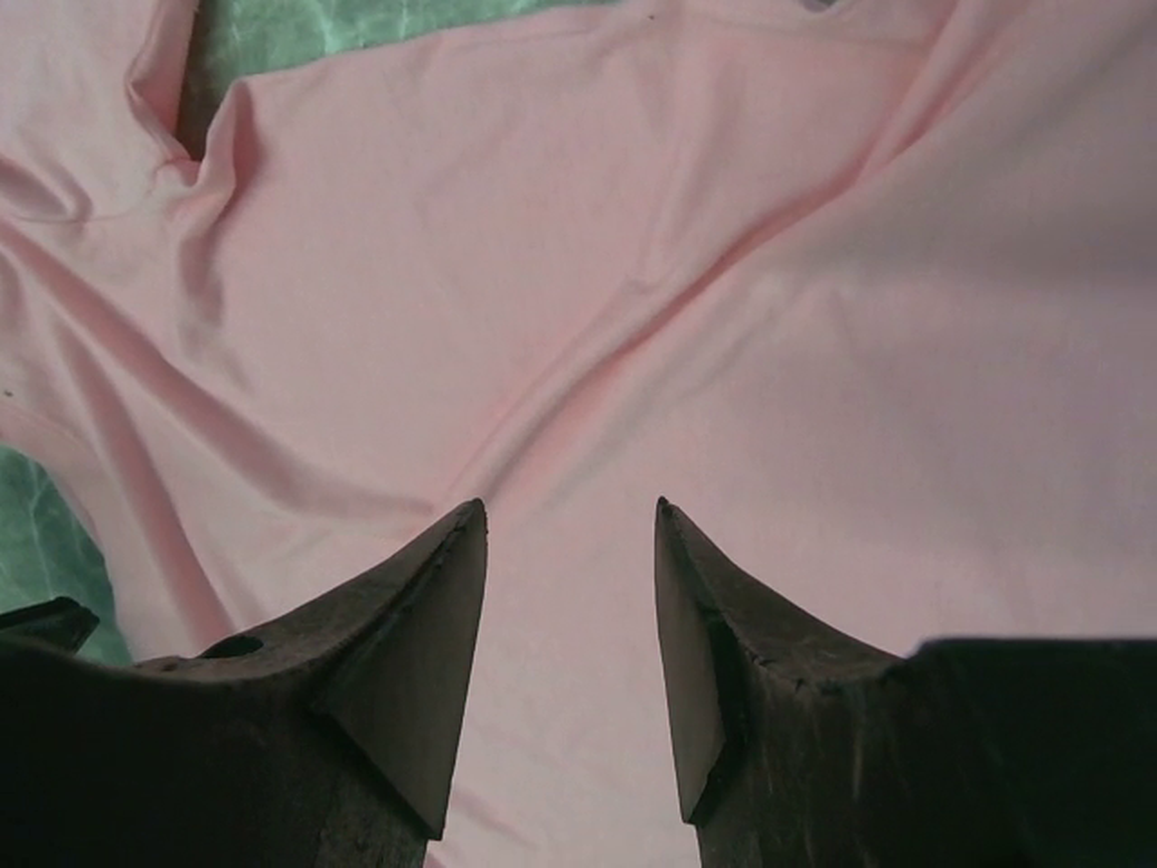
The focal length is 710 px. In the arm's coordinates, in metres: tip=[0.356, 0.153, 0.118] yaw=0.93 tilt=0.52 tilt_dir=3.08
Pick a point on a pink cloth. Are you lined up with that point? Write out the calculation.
Pink cloth: pixel (781, 266)
Where the gripper would land: (672, 357)
Error right in the picture ≈ 0.032 m
Error up in the picture ≈ 0.033 m
Picture right, in the arm's axes = (cos(yaw), sin(yaw)) = (cos(0.93), sin(0.93)) = (0.598, 0.802)
Picture up, in the arm's axes = (-sin(yaw), cos(yaw)) = (-0.802, 0.598)
Move = error right × picture right + error up × picture up = 0.032 × (0.598, 0.802) + 0.033 × (-0.802, 0.598) = (-0.007, 0.045) m
Target = tip + move = (0.356, 0.153) + (-0.007, 0.045) = (0.349, 0.198) m
Length of the move = √((-0.007)² + 0.045²) = 0.046 m
Lined up (within 0.02 m)? 0.046 ≥ 0.02, so no
